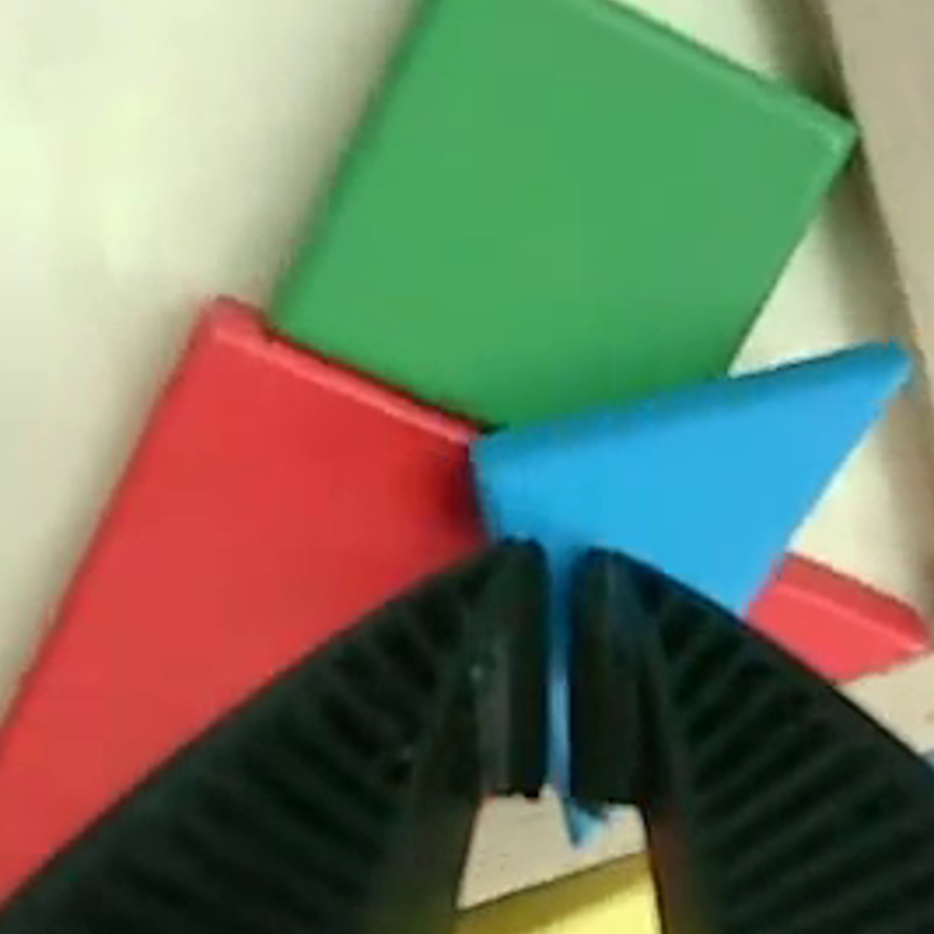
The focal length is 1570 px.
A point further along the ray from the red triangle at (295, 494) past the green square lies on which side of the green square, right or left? right
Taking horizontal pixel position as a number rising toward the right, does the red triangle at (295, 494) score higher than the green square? no
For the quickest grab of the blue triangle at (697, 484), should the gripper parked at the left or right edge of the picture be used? right
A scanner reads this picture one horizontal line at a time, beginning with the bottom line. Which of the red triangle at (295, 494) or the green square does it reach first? the red triangle
